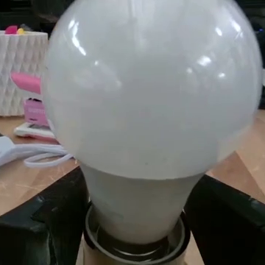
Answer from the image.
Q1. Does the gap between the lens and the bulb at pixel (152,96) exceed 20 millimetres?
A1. Yes.

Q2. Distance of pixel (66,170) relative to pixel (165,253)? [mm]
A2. 171

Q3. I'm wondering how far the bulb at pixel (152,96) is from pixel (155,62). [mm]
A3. 6

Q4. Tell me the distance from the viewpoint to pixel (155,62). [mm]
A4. 47

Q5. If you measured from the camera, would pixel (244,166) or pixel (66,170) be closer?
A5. pixel (66,170)

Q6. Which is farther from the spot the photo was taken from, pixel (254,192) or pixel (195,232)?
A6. pixel (254,192)

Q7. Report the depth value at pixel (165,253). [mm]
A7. 89

